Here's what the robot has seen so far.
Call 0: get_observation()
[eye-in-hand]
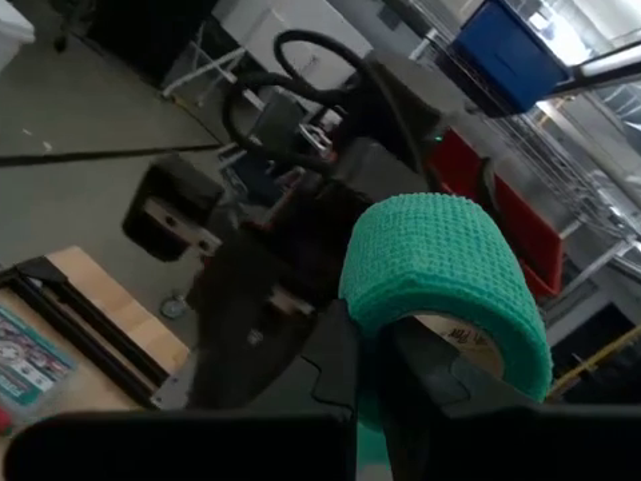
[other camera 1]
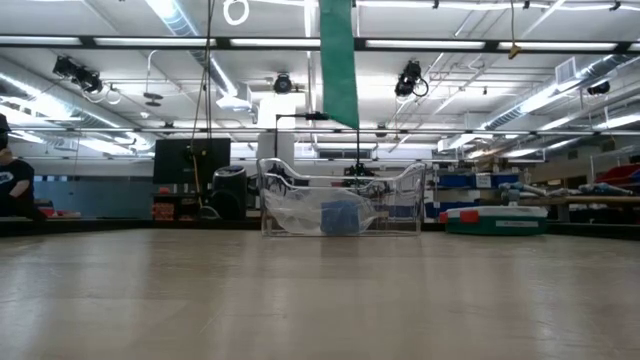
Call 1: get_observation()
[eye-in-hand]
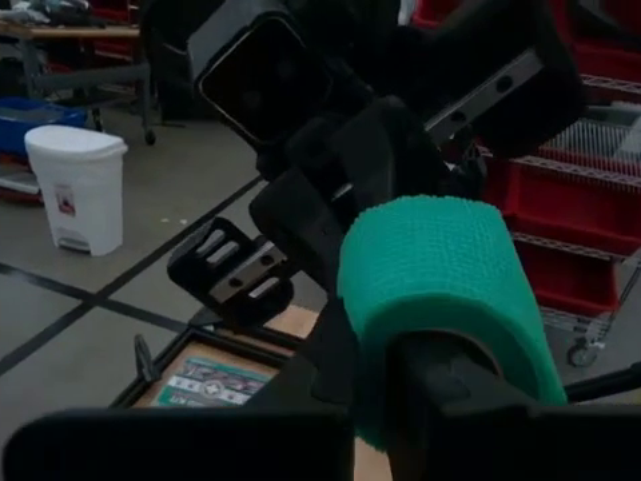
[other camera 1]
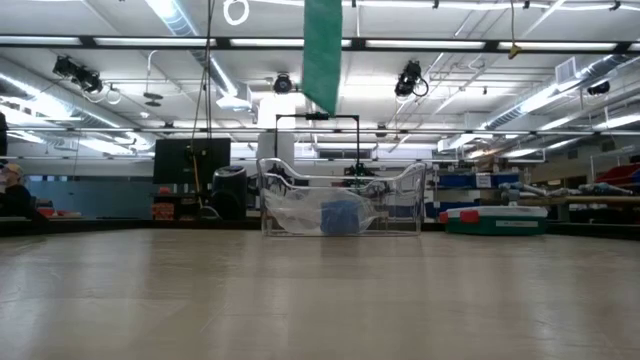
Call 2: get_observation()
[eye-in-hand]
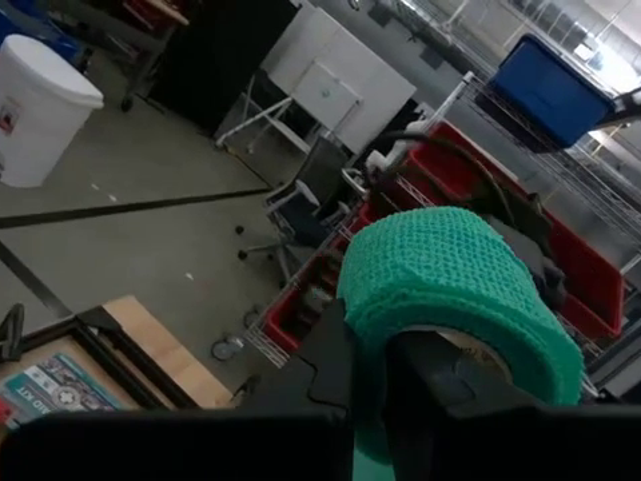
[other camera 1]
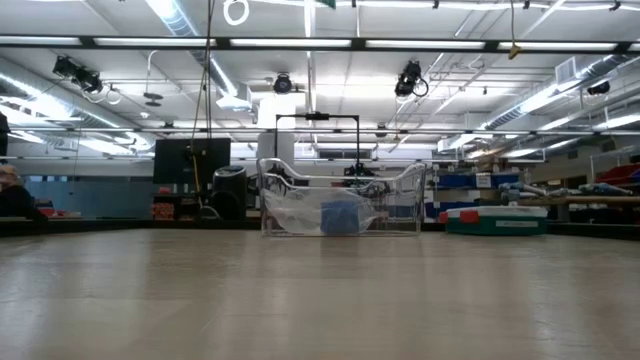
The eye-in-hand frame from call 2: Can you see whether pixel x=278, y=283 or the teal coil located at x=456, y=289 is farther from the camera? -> pixel x=278, y=283
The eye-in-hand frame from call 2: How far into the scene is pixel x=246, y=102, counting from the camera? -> 5.04 metres
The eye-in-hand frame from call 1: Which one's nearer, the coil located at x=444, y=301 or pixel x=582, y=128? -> the coil located at x=444, y=301
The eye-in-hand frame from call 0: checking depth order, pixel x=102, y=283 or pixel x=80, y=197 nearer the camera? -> pixel x=102, y=283
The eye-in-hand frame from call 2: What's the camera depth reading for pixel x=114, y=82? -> 4.18 metres
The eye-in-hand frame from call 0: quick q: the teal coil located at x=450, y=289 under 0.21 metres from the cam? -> yes
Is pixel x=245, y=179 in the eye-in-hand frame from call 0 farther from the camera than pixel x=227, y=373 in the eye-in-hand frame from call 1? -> yes
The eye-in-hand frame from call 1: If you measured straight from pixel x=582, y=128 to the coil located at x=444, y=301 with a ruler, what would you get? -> 2.36 metres
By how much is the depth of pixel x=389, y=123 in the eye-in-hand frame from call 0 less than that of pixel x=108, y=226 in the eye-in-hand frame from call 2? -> 2.17 metres
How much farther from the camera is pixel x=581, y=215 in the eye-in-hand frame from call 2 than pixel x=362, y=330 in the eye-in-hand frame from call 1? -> 3.64 metres
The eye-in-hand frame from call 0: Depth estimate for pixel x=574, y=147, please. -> 3.92 metres
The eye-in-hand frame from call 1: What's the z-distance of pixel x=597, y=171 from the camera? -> 1.87 metres
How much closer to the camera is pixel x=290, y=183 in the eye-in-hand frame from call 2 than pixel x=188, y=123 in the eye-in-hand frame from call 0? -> 1.37 metres
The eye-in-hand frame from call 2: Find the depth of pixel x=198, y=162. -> 4.14 metres
